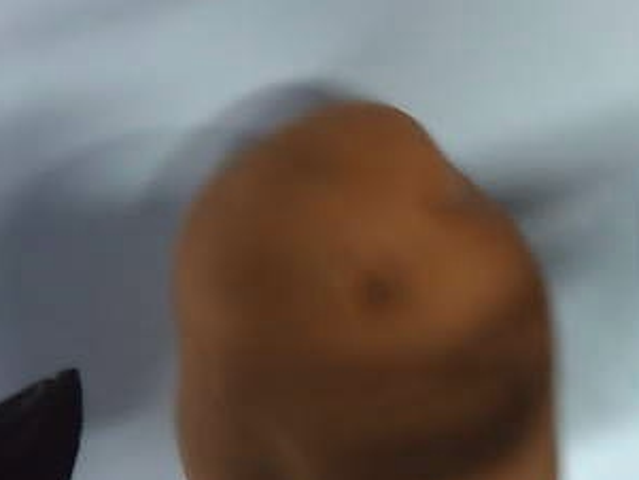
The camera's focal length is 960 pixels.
For this image, determine the depth of the potato @ (364,364). Report lengths in millimeters. Roughly is fine. Answer: 153 mm
How far off is point (270,340) from whoever took this picture (millimeters)? Roughly is fine. Answer: 158 mm
Give me the range from the camera to point (563,217). Report lengths in millimeters. Roughly is fine. Answer: 217 mm
Which is the far one, point (289,434) or point (495,77)? Answer: Point (495,77)
Measured from the camera, is point (185,126) farther than point (432,302)? Answer: Yes
What is the Euclidean distance between point (185,126) and the potato @ (364,364) (millimeters)? Roughly is fine. Answer: 85 mm
What is the depth value of point (387,100) (millimeters)? Roughly is fine. Answer: 217 mm
What distance is there between point (289,434) and point (270,340) (millimeters)? Roughly is fine. Answer: 15 mm
